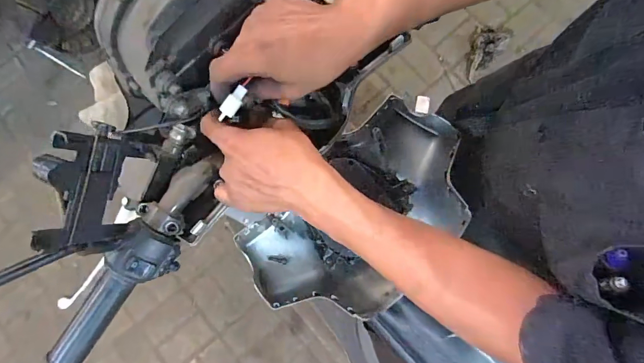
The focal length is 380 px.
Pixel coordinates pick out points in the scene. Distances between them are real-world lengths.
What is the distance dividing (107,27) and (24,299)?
1.472 m

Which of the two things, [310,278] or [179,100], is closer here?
[179,100]

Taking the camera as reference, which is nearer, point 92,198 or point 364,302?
point 92,198

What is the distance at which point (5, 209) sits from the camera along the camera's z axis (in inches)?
55.97

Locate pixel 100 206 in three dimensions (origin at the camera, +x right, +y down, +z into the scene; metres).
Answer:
(-0.171, 0.019, 0.281)

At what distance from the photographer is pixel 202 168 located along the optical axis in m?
0.388

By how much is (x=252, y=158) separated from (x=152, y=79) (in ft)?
0.400

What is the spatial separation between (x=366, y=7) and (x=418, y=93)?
3.791ft

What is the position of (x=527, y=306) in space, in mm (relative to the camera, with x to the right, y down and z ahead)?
(158, 97, 300)

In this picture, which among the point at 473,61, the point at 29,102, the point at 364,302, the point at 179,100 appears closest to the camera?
the point at 179,100

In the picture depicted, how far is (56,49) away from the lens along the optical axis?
4.603 ft

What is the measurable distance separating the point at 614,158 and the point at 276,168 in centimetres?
24.2

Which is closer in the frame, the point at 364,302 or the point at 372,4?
the point at 372,4

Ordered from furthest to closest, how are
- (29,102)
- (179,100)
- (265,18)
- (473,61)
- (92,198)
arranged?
(29,102) → (473,61) → (179,100) → (265,18) → (92,198)

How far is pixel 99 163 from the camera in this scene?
272mm

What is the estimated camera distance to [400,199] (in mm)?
560

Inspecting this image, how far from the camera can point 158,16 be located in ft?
1.051

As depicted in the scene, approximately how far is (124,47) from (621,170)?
0.396 m

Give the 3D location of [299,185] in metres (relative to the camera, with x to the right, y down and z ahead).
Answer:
(-0.020, 0.003, 0.321)

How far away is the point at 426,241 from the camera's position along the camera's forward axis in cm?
32.0

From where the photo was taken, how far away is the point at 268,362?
1.233 meters

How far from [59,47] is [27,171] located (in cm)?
53.2

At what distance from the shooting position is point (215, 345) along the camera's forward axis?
125.3cm
